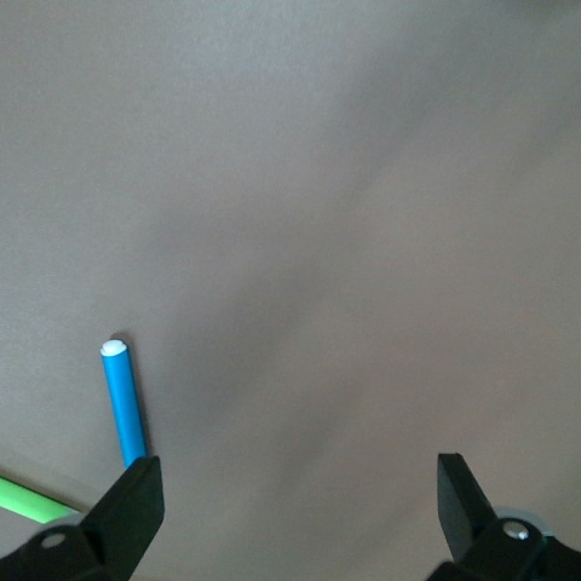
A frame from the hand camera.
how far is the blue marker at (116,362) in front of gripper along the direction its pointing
Approx. 13.3 cm.
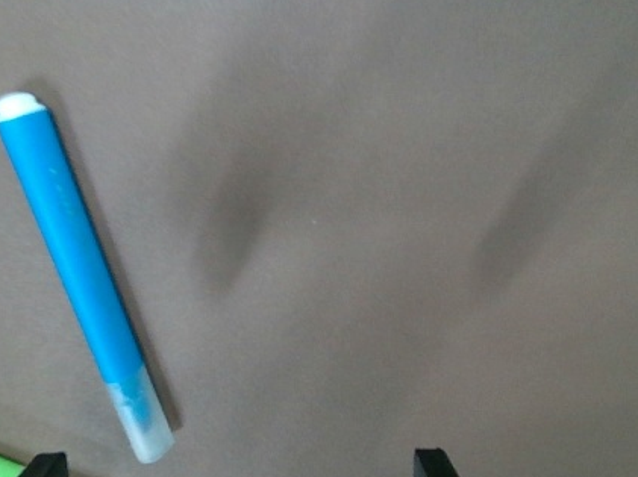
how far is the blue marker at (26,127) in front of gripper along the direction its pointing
Approx. 1.7 cm.
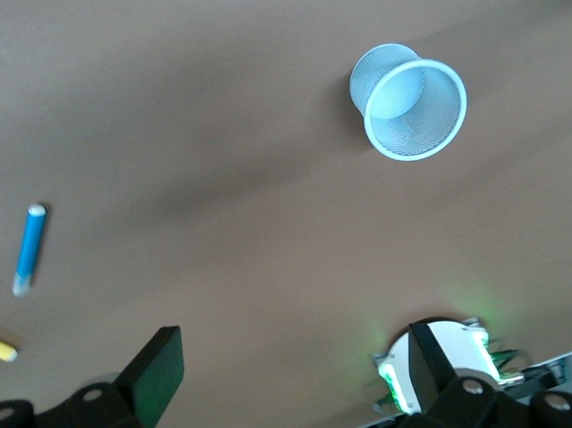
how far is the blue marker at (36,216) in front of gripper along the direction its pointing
Approx. 26.1 cm.
